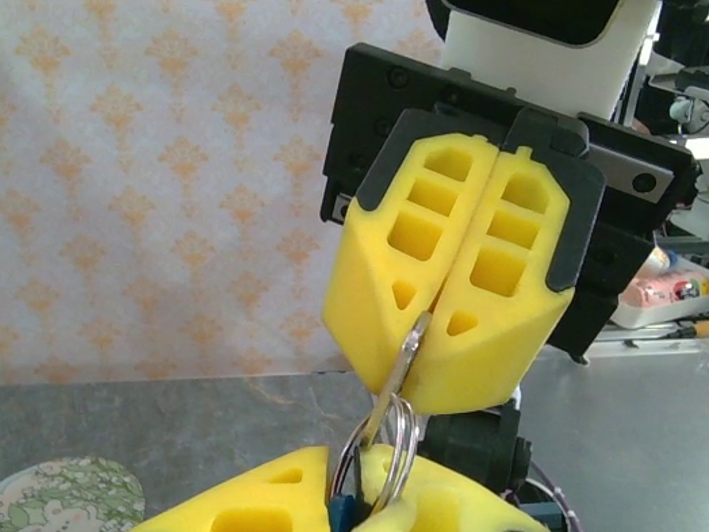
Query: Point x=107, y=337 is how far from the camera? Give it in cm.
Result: 75.0
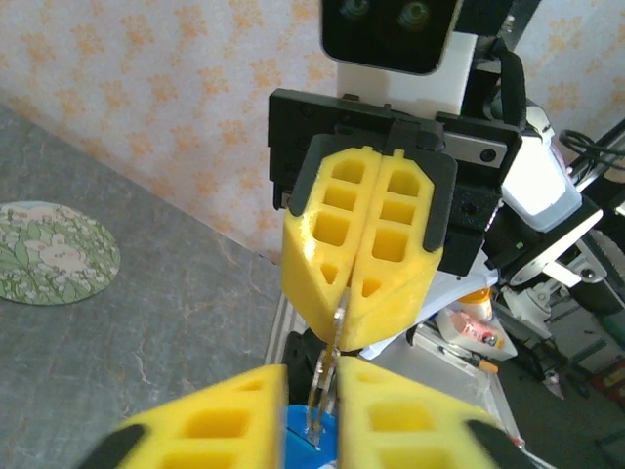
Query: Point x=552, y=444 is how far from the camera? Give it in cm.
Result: 245.1
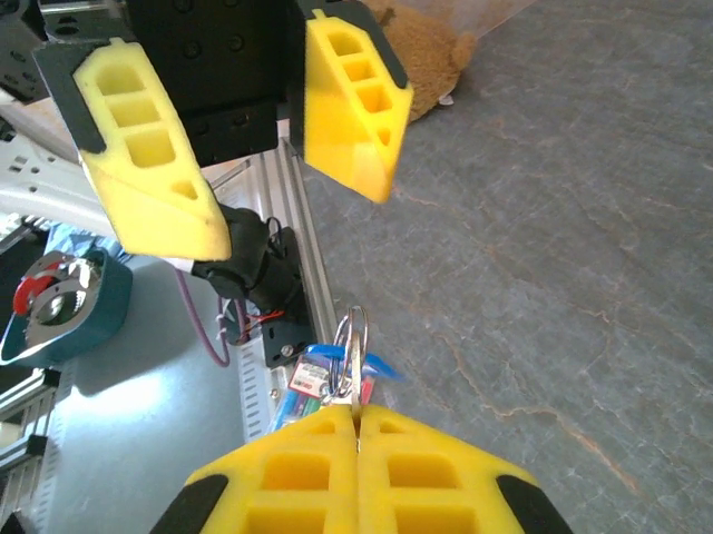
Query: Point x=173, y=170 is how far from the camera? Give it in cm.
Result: 10.9
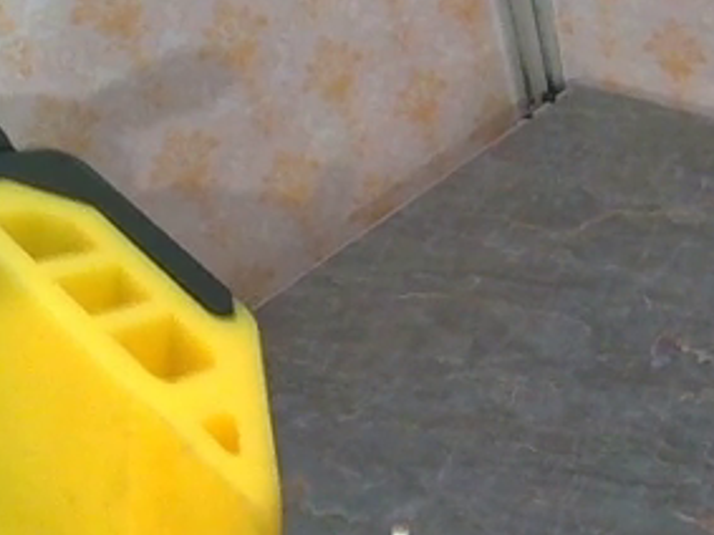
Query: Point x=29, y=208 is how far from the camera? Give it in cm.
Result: 12.8
